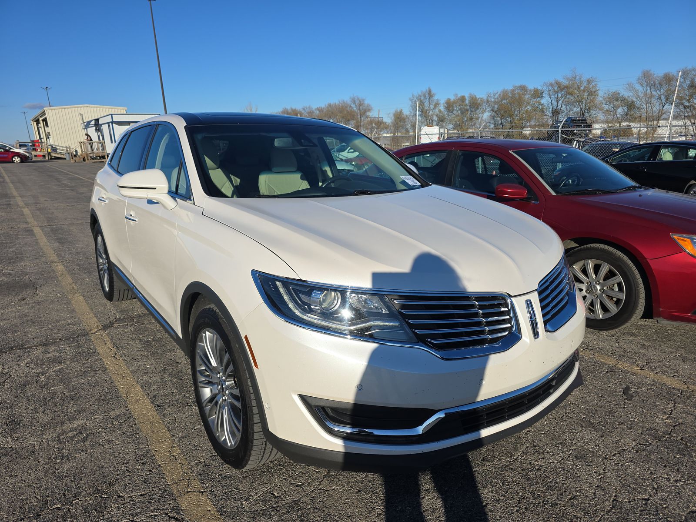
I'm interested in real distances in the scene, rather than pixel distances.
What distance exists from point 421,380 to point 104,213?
3777 millimetres

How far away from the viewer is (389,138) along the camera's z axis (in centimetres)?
3962

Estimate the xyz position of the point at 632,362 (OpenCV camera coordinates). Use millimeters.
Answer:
(2110, 751, 3582)

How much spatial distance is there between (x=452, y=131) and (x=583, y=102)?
108 ft

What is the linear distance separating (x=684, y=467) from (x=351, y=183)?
2445mm

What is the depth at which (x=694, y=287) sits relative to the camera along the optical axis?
3551mm

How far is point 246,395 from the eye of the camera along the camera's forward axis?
2.08 m

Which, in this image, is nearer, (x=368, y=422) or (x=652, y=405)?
(x=368, y=422)

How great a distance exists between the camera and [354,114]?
211 ft

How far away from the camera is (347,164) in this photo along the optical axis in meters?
3.60

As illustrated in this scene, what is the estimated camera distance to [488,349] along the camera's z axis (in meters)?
1.97

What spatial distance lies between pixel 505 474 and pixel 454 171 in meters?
3.52

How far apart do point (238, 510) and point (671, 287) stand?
11.3ft

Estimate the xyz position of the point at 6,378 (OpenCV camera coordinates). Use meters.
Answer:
(-2.37, 0.82, 3.35)

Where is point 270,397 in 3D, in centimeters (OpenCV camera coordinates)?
(-32, 56, 198)

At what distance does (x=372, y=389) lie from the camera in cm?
184

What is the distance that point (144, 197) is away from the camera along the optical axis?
9.70 feet

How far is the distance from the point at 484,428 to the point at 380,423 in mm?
469

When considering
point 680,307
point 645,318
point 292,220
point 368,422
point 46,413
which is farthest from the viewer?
point 645,318

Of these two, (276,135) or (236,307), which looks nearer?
(236,307)

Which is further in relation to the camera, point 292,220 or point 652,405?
point 652,405

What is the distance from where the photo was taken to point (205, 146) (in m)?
3.04

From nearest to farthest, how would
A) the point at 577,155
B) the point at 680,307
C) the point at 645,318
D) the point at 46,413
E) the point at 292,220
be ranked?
the point at 292,220, the point at 46,413, the point at 680,307, the point at 645,318, the point at 577,155
